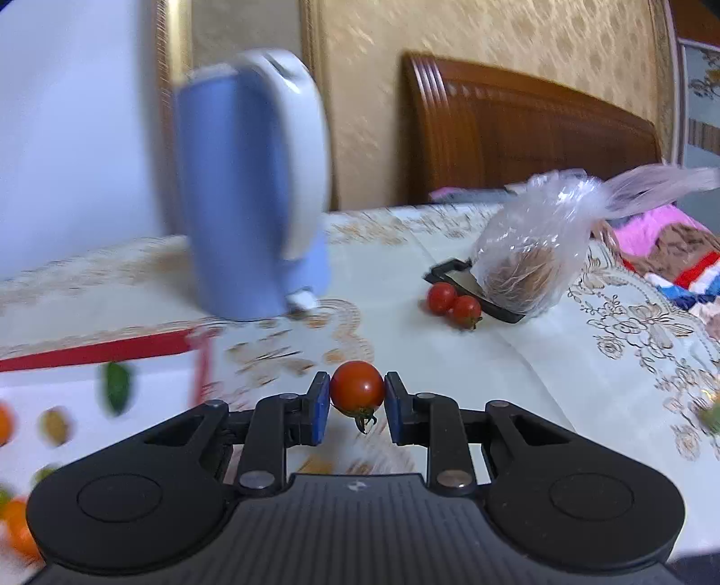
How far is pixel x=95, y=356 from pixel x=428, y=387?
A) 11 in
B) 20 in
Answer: A) 11 in
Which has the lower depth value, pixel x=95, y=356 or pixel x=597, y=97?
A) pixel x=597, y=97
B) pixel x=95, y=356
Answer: B) pixel x=95, y=356
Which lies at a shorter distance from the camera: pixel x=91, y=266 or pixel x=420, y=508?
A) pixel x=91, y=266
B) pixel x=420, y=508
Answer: B) pixel x=420, y=508
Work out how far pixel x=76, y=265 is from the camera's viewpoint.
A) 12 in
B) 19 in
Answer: B) 19 in
